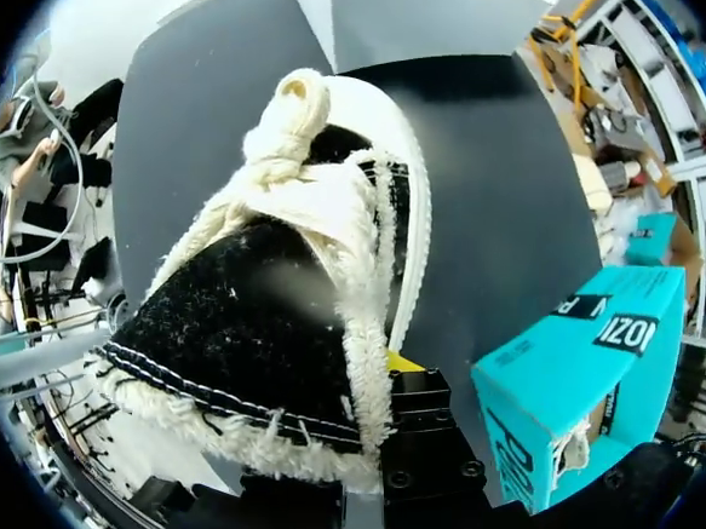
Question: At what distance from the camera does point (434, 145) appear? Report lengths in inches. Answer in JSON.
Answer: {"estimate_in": 10}

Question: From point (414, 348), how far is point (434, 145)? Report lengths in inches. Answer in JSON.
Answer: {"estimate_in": 9}

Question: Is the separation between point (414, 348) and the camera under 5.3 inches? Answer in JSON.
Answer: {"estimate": false}

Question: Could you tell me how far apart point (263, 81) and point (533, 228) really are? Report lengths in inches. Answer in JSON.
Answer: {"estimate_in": 15}

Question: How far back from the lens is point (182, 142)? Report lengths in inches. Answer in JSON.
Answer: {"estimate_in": 10}

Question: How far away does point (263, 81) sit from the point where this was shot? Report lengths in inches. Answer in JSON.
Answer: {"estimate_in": 10}

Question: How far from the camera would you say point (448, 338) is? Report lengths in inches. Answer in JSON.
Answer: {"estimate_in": 10}

